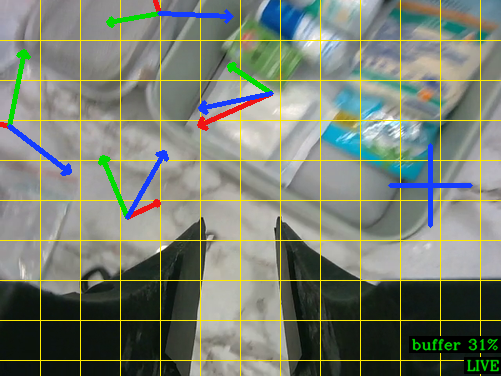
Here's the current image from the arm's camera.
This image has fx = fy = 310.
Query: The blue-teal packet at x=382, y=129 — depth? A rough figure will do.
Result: ~26 centimeters
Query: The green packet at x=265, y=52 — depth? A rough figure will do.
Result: ~26 centimeters
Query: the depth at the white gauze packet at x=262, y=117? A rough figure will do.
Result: ~27 centimeters
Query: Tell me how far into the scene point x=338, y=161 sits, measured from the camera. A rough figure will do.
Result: ~29 centimeters
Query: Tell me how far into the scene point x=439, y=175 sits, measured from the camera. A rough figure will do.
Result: ~21 centimeters
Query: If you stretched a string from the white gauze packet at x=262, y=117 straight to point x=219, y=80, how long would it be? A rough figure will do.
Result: ~6 centimeters
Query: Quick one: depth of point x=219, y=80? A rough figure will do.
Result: ~28 centimeters
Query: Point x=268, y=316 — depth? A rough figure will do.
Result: ~29 centimeters
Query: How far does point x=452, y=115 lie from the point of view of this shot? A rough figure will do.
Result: ~24 centimeters
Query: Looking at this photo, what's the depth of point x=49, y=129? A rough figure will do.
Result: ~32 centimeters
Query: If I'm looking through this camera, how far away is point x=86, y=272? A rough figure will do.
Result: ~31 centimeters
